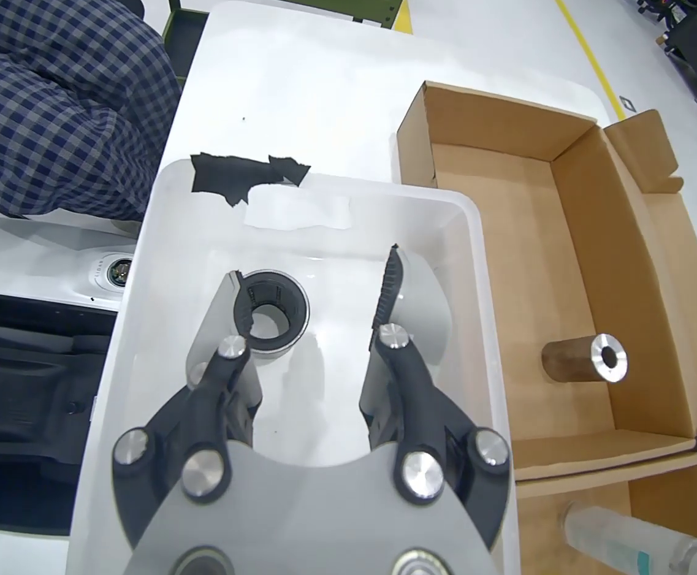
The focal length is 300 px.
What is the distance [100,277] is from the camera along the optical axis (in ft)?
1.370

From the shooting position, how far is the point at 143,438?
6.6 cm

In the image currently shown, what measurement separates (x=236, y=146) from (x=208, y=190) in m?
0.136

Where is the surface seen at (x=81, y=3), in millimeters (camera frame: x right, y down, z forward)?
(-374, -401, 325)

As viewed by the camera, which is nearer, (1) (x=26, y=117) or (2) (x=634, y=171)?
(1) (x=26, y=117)

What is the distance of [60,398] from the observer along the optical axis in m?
0.431

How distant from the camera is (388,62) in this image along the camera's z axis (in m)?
0.360

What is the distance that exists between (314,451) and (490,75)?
51.0cm

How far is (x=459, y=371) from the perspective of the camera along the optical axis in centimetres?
18.9

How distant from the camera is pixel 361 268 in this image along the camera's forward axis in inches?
10.70

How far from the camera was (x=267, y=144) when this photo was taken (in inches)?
11.40

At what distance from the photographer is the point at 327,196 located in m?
0.185

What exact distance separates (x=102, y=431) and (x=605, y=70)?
2.915m

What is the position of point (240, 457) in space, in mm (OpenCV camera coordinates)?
(-23, 36, 60)

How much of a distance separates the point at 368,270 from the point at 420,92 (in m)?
0.177

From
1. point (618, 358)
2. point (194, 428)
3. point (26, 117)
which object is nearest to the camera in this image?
point (194, 428)

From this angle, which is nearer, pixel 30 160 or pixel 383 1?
pixel 30 160

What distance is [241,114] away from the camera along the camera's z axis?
292 millimetres

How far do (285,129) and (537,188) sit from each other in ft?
0.987

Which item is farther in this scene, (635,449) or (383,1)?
(383,1)

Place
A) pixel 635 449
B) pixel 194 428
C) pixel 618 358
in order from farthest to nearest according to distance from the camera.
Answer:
pixel 618 358 > pixel 635 449 > pixel 194 428

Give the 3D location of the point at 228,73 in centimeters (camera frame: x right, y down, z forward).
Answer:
(-13.5, -24.0, 30.2)

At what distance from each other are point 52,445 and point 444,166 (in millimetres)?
706
